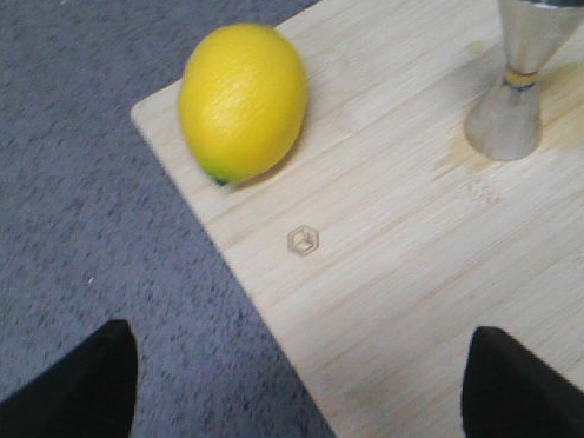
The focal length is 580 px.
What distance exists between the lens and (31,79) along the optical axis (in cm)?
40.5

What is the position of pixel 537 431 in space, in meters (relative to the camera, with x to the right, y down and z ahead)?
(0.037, 0.032, 0.088)

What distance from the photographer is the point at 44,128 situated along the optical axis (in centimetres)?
38.5

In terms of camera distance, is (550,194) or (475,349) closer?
(475,349)

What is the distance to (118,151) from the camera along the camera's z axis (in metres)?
0.370

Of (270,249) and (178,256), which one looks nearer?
(270,249)

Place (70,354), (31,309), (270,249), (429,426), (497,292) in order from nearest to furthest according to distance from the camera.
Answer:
(70,354) < (429,426) < (497,292) < (270,249) < (31,309)

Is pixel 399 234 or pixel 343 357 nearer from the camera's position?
pixel 343 357

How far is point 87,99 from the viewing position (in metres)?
0.391

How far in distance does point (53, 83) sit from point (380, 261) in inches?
10.22

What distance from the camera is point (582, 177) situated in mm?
303

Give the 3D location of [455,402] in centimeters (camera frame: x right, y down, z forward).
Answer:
(7.4, 8.3, 26.6)

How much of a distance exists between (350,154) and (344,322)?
0.315 feet

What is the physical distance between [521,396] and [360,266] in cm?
20.6

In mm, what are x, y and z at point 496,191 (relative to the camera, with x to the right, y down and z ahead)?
(108, -15, 306)

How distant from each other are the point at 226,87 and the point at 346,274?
0.111 m

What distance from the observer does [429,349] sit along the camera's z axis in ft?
0.909

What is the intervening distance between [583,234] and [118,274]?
0.817ft

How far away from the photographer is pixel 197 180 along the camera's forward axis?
33.1 cm

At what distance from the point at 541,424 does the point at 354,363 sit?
196 millimetres

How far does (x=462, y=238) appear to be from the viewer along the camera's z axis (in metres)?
0.298

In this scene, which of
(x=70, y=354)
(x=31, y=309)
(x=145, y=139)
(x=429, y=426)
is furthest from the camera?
(x=145, y=139)

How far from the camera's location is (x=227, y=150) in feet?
0.940
